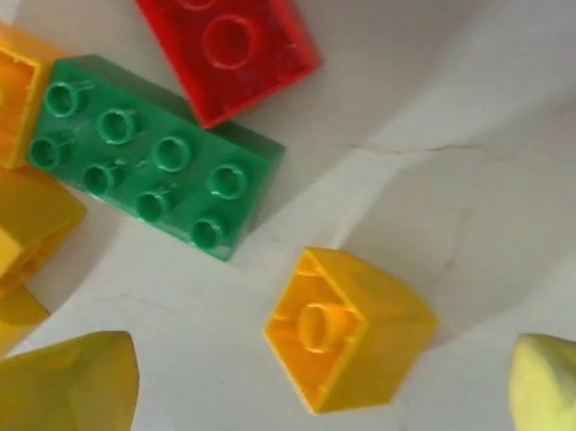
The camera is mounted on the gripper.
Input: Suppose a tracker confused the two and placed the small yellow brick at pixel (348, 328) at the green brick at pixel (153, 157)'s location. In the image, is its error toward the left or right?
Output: Left
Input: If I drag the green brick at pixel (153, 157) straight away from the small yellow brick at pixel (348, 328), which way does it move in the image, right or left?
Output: Left
